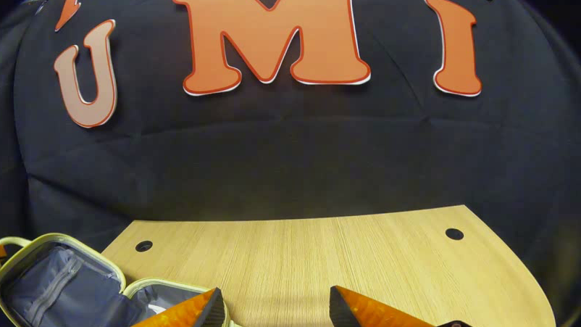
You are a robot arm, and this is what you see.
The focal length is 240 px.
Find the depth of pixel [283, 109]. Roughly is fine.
43cm

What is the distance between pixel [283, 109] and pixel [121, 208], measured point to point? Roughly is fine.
56cm

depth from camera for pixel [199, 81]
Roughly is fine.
40cm

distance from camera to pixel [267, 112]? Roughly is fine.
43cm

